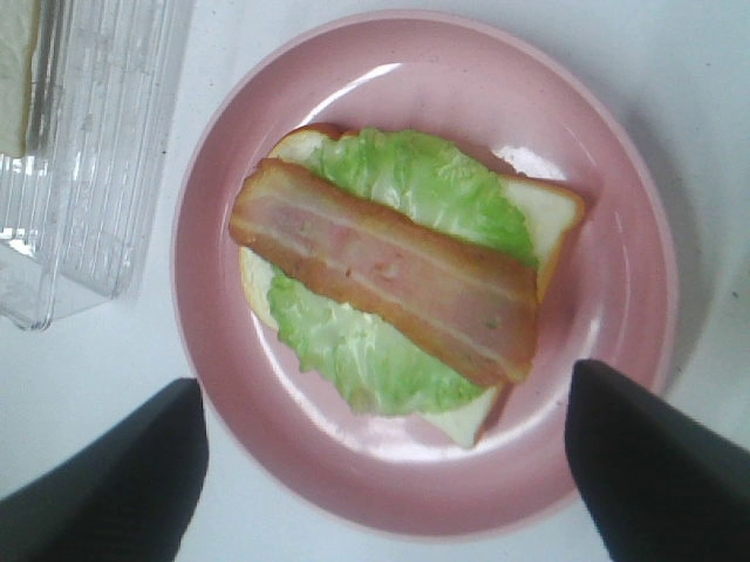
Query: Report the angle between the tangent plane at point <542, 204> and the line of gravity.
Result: 68 degrees
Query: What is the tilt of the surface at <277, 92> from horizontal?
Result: 59 degrees
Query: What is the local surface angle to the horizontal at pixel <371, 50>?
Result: 53 degrees
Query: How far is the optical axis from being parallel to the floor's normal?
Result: 26 degrees
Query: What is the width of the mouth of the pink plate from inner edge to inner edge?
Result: 20 cm
